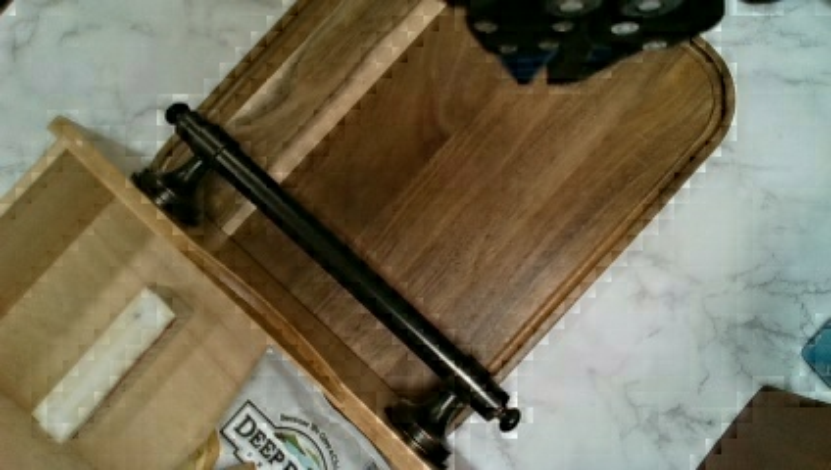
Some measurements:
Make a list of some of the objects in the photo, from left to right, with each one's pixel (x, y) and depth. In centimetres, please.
wooden drawer: [77, 237], 45.4 cm
white rectangular block: [85, 386], 41.2 cm
deep river snack bag: [279, 420], 40.5 cm
dark brown object: [467, 382], 36.7 cm
wooden cutting board: [490, 202], 44.9 cm
dark brown object: [779, 429], 39.5 cm

